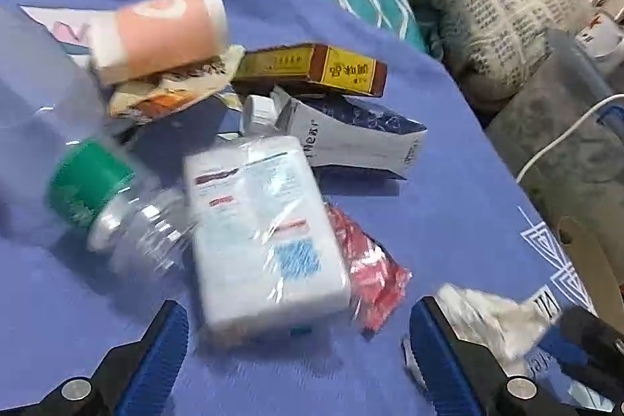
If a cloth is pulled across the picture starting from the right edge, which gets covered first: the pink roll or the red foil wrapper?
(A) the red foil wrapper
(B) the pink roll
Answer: (A) the red foil wrapper
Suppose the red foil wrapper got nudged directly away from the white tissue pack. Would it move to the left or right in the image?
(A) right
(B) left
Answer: (A) right
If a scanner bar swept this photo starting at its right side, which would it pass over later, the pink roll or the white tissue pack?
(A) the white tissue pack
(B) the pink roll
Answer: (B) the pink roll
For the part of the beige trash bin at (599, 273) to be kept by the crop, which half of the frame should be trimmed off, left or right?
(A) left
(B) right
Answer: (A) left
